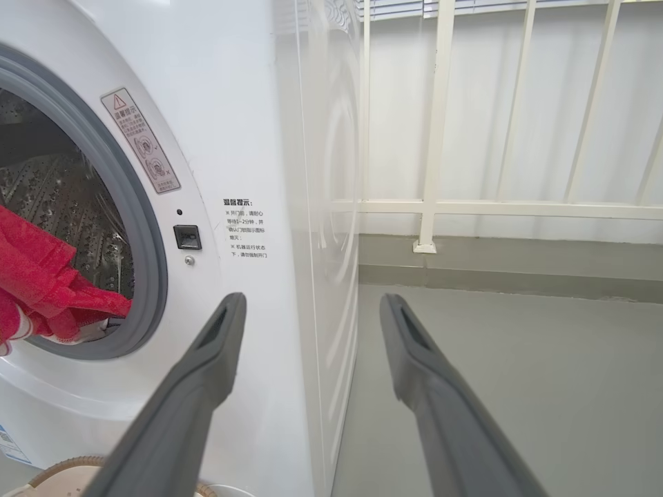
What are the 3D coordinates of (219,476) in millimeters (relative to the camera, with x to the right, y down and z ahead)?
(-145, 296, 401)

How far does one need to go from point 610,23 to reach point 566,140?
0.32m

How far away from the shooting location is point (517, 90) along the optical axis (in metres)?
1.05

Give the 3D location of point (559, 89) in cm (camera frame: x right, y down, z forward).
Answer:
(69.3, -48.4, 111.4)

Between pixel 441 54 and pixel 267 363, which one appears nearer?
pixel 267 363

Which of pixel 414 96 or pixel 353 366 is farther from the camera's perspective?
pixel 414 96

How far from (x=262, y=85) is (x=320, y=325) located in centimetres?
23.8

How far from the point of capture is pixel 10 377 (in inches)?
16.22

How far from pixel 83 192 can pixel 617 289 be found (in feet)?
4.70

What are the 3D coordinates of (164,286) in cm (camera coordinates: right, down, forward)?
(-16.7, 3.8, 32.0)

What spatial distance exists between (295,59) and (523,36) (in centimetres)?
107.3

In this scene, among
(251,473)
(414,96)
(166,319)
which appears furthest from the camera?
(414,96)

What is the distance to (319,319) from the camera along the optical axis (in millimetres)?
360

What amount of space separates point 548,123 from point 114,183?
1275 millimetres

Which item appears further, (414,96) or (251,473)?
(414,96)

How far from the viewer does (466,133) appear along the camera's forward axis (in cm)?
121.6

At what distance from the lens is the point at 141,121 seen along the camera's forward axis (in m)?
0.26

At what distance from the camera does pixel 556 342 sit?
34.81 inches

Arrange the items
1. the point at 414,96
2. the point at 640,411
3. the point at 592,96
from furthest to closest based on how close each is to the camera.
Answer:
the point at 414,96 → the point at 592,96 → the point at 640,411

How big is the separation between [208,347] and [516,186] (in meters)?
1.34

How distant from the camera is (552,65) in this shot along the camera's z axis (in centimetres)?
109.8

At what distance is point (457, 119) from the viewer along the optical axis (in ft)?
3.96

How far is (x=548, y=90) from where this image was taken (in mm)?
1121
